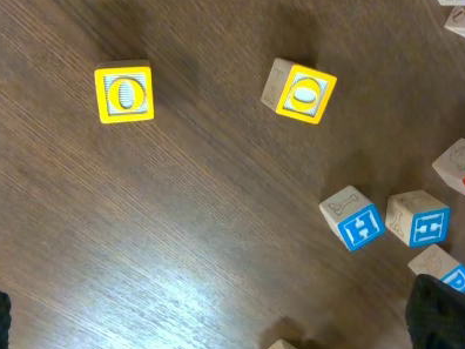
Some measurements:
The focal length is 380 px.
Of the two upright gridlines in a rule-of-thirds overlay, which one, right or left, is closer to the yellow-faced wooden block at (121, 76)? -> left
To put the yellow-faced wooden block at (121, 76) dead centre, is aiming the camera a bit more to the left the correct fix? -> yes
